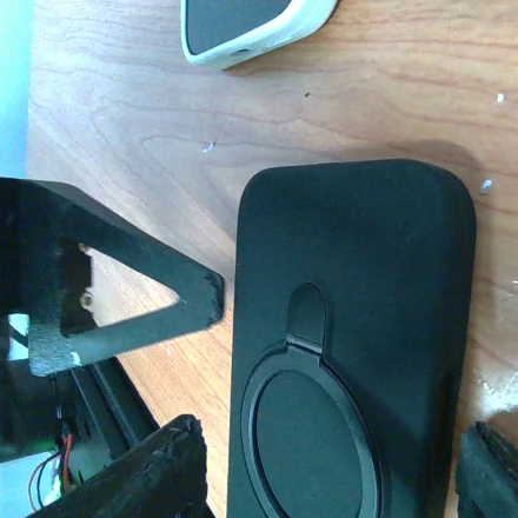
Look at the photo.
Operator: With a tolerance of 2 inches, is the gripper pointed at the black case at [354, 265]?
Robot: yes
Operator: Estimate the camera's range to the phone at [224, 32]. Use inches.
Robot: 5.6 inches
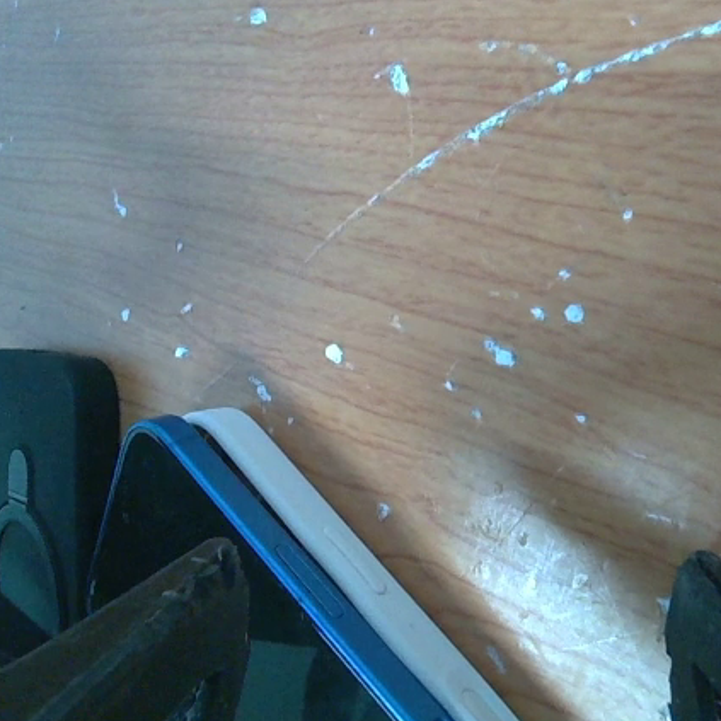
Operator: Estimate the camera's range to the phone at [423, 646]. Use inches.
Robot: 4.7 inches
